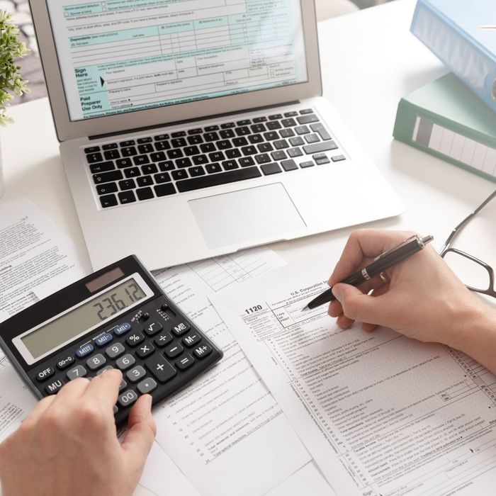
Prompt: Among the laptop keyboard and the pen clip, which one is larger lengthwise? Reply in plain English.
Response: The laptop keyboard comes out bigger.

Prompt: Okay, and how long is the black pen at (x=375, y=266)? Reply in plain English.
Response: Around 126 mm, longest side.

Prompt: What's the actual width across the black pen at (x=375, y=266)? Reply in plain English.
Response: Close to 11 mm.

